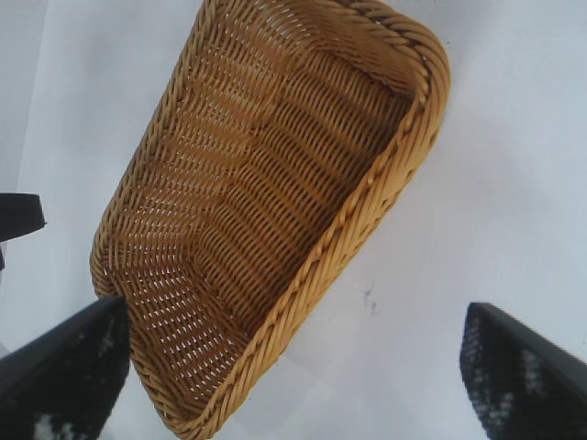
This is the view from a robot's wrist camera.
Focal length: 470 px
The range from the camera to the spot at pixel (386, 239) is 31 cm.
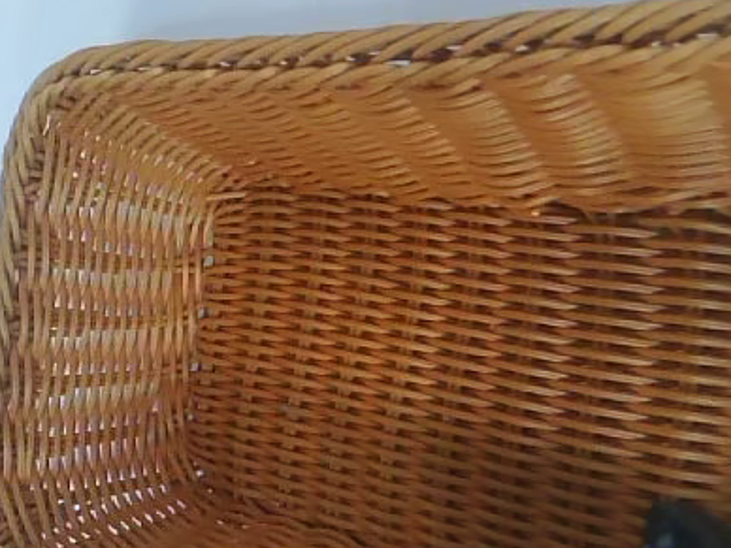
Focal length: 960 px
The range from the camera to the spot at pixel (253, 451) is 35 cm.
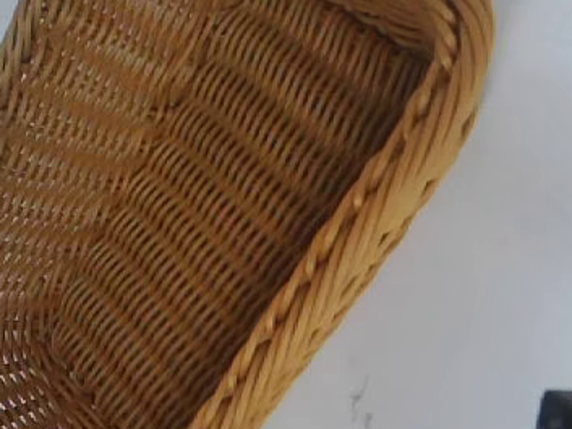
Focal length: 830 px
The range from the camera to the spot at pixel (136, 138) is 37 cm.
